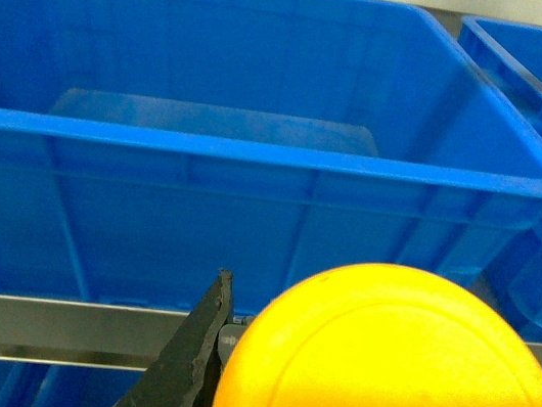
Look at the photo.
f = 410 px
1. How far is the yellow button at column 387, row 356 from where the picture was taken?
6.7 cm
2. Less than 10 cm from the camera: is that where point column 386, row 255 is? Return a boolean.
false
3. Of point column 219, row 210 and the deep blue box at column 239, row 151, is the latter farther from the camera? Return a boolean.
false
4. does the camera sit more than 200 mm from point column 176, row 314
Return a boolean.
true
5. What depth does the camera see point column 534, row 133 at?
25.8 cm
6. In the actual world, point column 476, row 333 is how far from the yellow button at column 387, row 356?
1.6 cm
